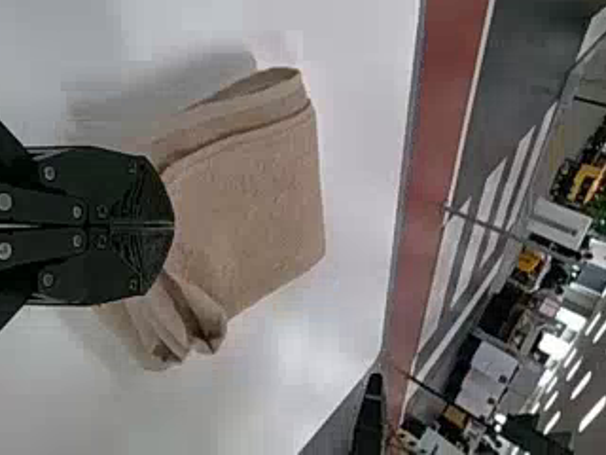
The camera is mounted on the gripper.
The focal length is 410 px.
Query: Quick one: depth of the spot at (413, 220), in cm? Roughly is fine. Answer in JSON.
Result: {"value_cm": 320}
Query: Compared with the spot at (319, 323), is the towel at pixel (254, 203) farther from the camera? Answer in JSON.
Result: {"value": false}
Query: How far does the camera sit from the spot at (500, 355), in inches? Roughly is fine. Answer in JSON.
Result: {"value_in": 307}
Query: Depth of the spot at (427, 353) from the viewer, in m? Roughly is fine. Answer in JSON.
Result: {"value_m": 5.82}
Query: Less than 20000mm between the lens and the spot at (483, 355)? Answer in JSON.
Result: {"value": true}
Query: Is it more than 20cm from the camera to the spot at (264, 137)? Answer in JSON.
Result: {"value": true}
